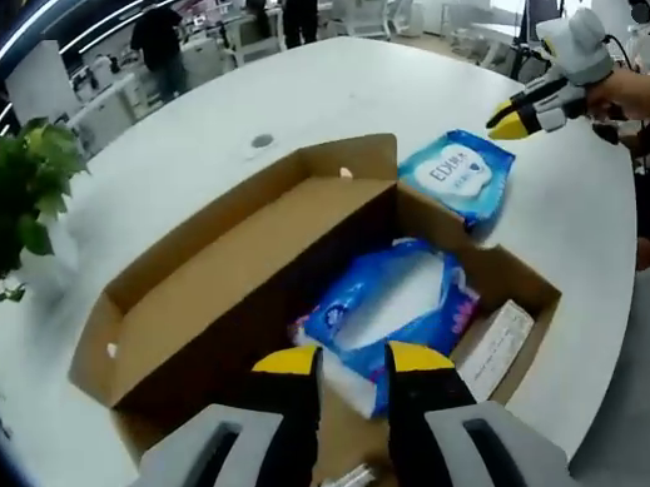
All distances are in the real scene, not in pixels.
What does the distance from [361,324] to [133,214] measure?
1.379 ft

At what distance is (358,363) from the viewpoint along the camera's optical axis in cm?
16.4

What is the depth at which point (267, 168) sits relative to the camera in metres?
0.29

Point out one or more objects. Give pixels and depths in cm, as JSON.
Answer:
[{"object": "brown shoe box", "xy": [512, 273], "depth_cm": 14.6}, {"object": "white card", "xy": [495, 348], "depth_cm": 13.4}]

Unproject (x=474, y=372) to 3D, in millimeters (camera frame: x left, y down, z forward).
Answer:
(-88, 81, 130)

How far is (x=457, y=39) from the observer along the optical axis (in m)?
1.66

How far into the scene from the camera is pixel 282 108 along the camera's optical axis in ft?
1.60

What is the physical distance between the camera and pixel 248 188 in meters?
0.29

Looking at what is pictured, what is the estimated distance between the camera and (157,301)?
22.1 cm

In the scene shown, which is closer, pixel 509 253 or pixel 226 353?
pixel 509 253

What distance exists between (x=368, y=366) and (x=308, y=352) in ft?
0.28

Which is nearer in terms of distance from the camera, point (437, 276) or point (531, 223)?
point (437, 276)

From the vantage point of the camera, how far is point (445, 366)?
0.08m

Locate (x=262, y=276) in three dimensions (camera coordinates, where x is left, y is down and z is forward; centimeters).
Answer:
(4.1, 2.1, 16.8)

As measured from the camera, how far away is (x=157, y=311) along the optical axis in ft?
0.67

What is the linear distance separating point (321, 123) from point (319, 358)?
41.4 centimetres

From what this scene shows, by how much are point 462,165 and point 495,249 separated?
16.3cm

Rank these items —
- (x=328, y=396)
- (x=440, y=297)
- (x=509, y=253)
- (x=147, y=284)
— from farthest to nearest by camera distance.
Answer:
(x=147, y=284), (x=328, y=396), (x=440, y=297), (x=509, y=253)
